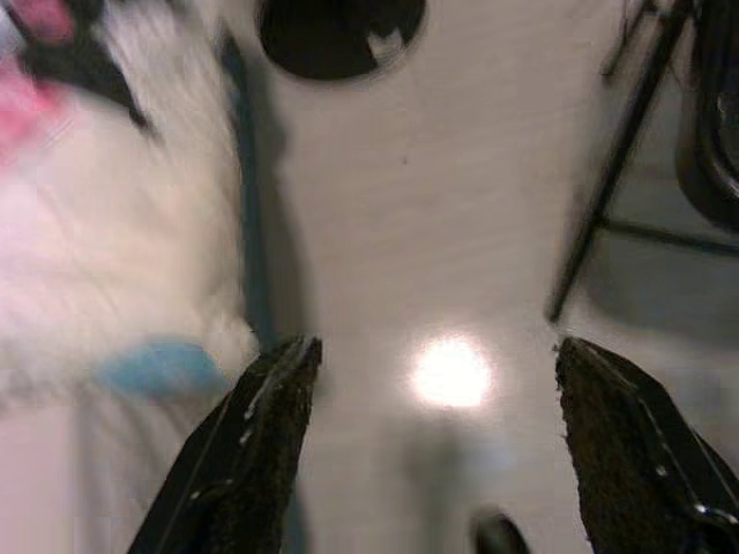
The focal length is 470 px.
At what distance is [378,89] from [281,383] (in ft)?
2.744

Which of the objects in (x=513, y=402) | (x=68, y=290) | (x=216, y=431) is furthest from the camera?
(x=513, y=402)

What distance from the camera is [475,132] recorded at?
31.76 inches

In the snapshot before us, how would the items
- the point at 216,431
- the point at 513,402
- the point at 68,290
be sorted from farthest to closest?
1. the point at 513,402
2. the point at 68,290
3. the point at 216,431

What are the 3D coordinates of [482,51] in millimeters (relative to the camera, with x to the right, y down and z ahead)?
(197, -399, 832)

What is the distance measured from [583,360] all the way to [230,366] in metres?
0.285

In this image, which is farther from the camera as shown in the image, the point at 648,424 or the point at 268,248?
the point at 268,248

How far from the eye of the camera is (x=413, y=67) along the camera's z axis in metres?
0.842

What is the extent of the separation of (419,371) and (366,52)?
56.8 centimetres

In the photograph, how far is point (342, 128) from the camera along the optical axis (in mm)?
835

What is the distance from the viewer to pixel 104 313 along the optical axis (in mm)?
289

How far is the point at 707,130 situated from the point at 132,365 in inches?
17.09

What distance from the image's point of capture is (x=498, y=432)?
2.221ft

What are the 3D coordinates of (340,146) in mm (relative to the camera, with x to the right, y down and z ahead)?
(-54, -229, 830)

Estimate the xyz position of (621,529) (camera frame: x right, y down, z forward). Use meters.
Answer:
(0.041, 0.041, 0.076)

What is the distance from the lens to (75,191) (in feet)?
0.992

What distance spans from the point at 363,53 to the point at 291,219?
32.9 centimetres

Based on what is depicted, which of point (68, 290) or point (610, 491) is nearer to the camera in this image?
point (610, 491)

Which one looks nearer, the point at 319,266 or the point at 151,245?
the point at 151,245

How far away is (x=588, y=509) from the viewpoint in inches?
3.58

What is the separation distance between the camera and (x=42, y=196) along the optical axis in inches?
11.69

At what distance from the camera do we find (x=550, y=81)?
0.807 m

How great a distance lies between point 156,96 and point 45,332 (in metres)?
0.185
